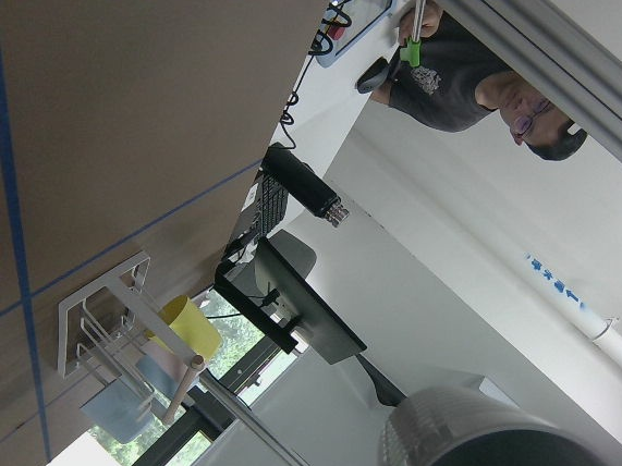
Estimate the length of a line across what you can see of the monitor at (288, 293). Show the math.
True span ≈ 31.3 cm
Edge pixels: (255, 257), (347, 357)
Apparent span = sqrt((347 - 255)^2 + (357 - 257)^2) = 136 px
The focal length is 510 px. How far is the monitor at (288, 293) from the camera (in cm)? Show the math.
Depth = focal length * true span / apparent span = 510 * 31.3 / 136 = 117.4 cm
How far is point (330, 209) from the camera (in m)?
1.111
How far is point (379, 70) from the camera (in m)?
1.271
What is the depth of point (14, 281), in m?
0.504
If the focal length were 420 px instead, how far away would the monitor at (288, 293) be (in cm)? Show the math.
Depth = focal length * true span / apparent span = 420 * 31.3 / 136 = 96.7 cm
